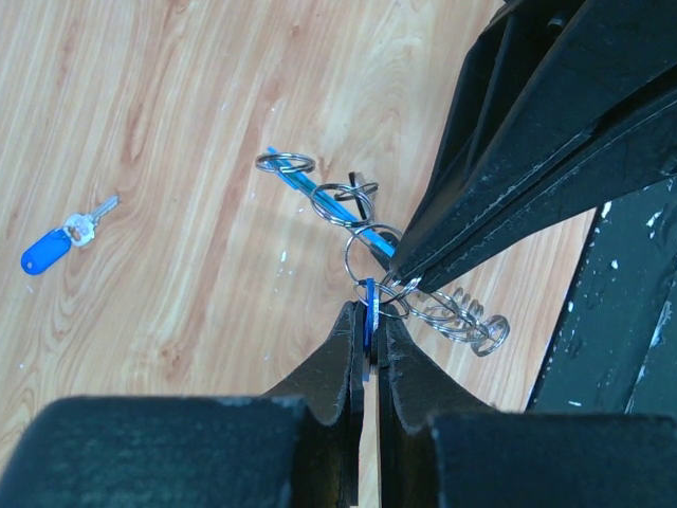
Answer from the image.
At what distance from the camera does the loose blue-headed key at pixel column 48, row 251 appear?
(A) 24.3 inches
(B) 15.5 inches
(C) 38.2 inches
B
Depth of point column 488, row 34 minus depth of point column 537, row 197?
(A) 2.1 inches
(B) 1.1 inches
B
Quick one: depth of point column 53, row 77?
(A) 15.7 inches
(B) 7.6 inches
A
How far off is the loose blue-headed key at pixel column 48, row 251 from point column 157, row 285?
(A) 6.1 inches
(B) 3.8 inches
B
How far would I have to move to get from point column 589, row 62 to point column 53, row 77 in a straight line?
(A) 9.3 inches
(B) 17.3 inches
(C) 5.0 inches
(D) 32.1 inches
B
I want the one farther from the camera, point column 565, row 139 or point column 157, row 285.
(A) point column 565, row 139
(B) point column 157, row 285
B
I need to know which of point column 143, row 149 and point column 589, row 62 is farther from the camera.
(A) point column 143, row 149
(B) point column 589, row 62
A
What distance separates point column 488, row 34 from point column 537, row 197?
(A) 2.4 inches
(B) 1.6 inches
A
